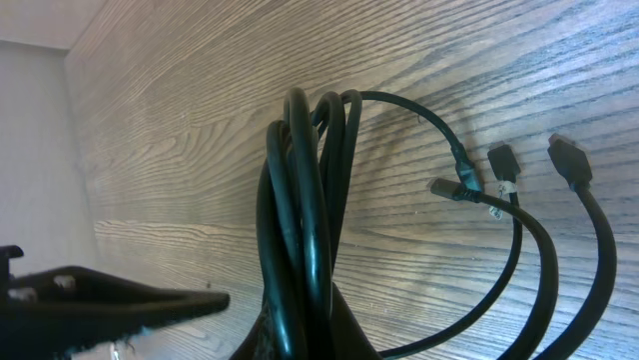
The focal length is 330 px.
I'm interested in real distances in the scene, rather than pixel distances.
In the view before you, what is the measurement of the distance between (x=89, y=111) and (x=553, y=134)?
0.79m

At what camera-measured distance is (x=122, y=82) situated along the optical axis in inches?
21.12

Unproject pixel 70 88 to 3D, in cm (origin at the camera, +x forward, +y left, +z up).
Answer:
(73.3, 56.3, 20.5)

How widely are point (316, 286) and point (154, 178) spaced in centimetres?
50.9

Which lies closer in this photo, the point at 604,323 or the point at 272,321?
the point at 272,321

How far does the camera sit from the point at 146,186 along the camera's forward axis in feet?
1.74

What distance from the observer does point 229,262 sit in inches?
15.73

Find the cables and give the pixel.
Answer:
(301, 220)

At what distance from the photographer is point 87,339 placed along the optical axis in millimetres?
98

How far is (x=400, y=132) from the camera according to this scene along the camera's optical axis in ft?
0.76

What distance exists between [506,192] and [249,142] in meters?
0.24

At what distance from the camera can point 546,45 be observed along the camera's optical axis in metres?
0.17

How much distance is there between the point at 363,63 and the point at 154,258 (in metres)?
0.49

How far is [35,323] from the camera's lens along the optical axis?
0.302ft

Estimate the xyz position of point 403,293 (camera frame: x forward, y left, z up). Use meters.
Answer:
(0.248, -0.067, -0.088)

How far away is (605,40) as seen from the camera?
15.7 cm

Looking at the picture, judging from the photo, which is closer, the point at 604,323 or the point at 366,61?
the point at 604,323

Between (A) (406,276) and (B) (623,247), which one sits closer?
(B) (623,247)
